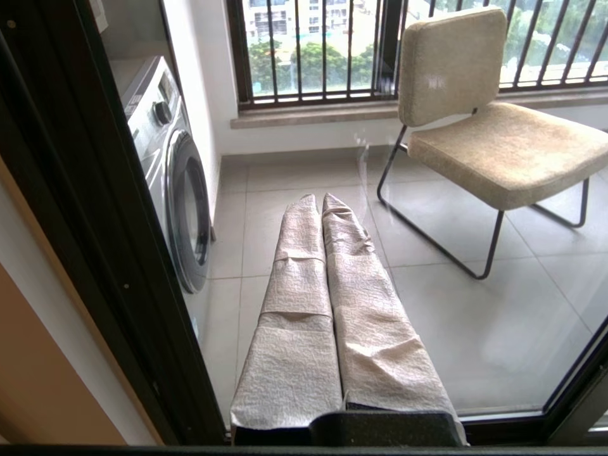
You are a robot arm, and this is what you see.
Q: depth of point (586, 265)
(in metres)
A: Relative to the camera, point (586, 265) sits at a depth of 1.652 metres.
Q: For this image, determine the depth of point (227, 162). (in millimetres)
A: From the lens, point (227, 162) is about 2219 millimetres away.
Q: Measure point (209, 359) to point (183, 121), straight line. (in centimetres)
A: A straight line from point (209, 359) to point (183, 121) would be 77.2 centimetres long.
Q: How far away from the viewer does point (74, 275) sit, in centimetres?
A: The depth of point (74, 275) is 55.4 centimetres.
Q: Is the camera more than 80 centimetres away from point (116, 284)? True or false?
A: false
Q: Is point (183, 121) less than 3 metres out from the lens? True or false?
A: true
